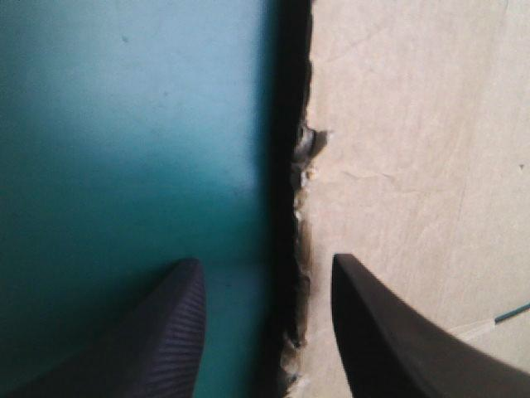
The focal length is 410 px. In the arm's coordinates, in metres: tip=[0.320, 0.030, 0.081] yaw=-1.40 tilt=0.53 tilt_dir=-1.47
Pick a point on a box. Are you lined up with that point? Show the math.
Box: at (414, 166)
Going straight down, the gripper lands at: (248, 267)
Gap right in the picture ~ 0.070 m
Gap up in the picture ~ 0.019 m
Picture right, in the arm's axes = (cos(yaw), sin(yaw)) = (cos(-1.40), sin(-1.40)) = (0.170, -0.985)
Picture up, in the arm's axes = (-sin(yaw), cos(yaw)) = (0.985, 0.170)
Move = gap right * picture right + gap up * picture up = 0.070 * (0.170, -0.985) + 0.019 * (0.985, 0.170) = (0.031, -0.066) m
Goal = tip + move = (0.320, 0.030) + (0.031, -0.066) = (0.351, -0.036) m
Length of the move = sqrt(0.031**2 + (-0.066)**2) = 0.073 m
Lined up (within 0.02 m)? 0.073 >= 0.02, so no
